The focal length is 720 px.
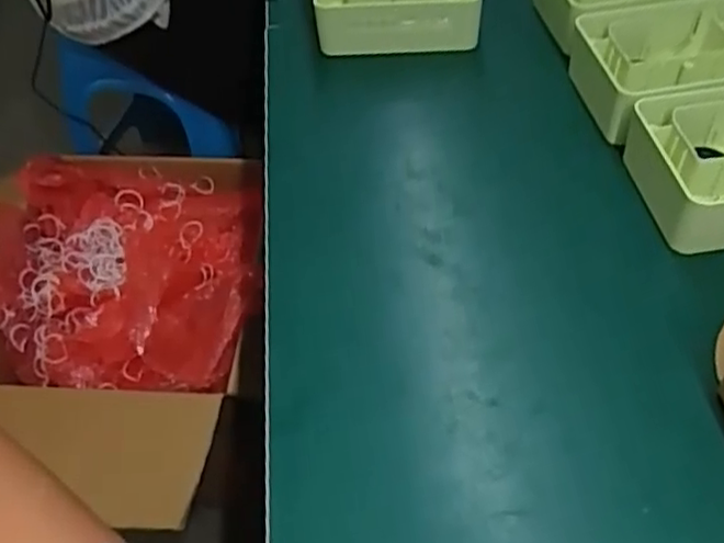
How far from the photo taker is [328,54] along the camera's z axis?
0.62 meters

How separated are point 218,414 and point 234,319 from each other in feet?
0.39

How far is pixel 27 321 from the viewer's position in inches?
39.31

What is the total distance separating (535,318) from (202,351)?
2.027 ft

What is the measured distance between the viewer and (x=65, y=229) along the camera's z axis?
1.07 metres

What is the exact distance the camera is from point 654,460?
1.254 ft

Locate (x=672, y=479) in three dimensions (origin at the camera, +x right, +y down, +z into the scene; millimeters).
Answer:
(163, 109, 375)

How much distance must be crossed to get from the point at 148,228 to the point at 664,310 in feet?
2.66

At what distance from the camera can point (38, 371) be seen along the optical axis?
0.98 m

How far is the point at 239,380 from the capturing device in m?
0.89

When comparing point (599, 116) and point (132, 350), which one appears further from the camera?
point (132, 350)

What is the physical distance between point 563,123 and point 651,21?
106mm

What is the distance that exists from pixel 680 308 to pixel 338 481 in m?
0.23

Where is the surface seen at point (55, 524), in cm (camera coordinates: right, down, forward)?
(-14.5, 12.0, 34.4)

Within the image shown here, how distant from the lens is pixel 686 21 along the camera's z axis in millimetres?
568

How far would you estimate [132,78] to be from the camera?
1189 mm

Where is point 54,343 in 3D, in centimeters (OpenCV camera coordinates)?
(-42.0, 9.9, 98.6)

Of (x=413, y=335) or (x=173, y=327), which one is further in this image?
(x=173, y=327)

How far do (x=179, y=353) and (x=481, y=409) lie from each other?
24.91 inches

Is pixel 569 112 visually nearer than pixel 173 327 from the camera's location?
Yes

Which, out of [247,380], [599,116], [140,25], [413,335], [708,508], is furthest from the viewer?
[140,25]

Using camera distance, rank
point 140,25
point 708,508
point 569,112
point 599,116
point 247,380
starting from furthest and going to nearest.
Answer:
point 140,25, point 247,380, point 569,112, point 599,116, point 708,508

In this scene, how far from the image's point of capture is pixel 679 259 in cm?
46.5
